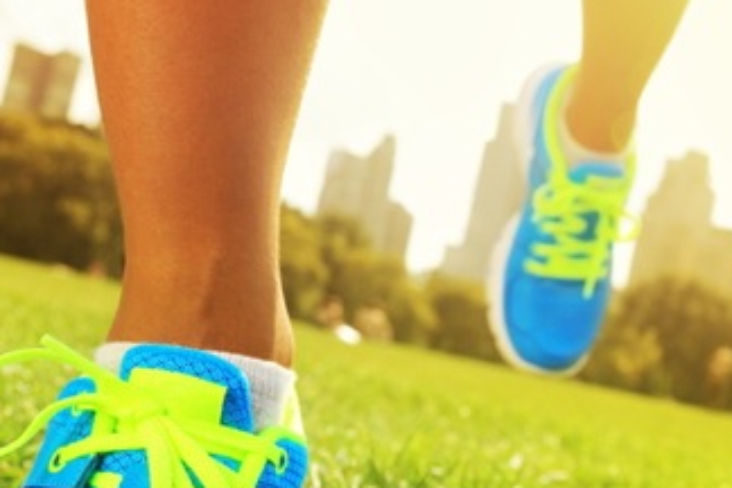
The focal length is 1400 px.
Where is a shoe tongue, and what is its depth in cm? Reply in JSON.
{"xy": [202, 373], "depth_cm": 44.8}
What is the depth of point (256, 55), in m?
0.457
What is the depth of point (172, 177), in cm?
45.7
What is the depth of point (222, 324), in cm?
47.0
